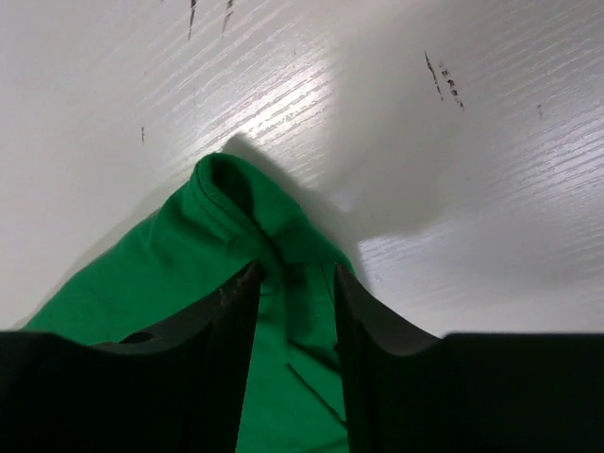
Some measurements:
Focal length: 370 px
The green cloth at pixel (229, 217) — how far ahead of the fingertips along the approach axis (mm)? Digits only.
15
In this wrist-cam shot, is the green cloth on the left or the right side of the fingers?
left
